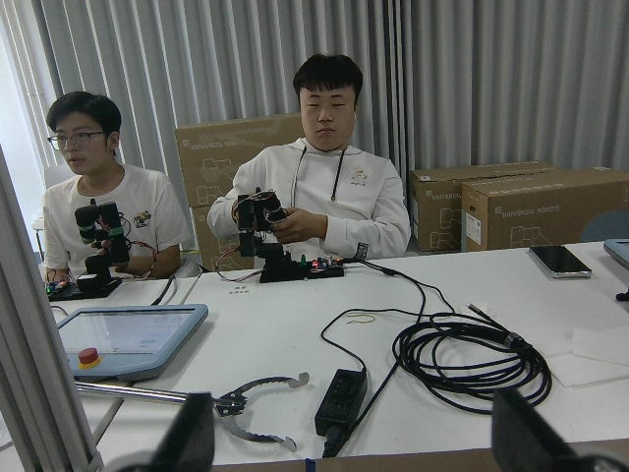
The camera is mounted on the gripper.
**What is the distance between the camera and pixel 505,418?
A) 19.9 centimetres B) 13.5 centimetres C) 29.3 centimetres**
B)

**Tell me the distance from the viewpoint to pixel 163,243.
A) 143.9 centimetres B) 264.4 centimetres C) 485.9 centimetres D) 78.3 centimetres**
A)

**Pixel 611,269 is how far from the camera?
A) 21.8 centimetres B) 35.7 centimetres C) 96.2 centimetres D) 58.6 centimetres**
C)

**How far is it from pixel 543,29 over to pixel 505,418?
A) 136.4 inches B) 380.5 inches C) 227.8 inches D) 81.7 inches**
A)

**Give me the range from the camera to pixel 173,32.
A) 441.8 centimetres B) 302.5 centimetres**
B)

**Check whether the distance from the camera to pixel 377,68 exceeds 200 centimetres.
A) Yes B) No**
A)

